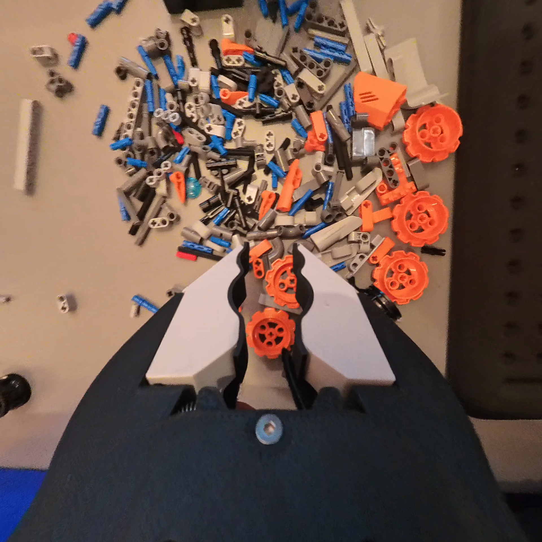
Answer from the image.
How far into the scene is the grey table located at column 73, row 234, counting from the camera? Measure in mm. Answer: I'd say 189 mm.
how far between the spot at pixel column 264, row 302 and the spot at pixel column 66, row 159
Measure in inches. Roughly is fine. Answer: Close to 8 in.
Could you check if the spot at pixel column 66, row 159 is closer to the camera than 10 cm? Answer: no
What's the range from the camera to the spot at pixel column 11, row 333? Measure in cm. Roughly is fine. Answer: 20 cm.
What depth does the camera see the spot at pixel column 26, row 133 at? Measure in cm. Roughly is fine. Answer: Depth: 18 cm.
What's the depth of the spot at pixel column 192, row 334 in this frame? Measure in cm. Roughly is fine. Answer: Estimated at 8 cm.
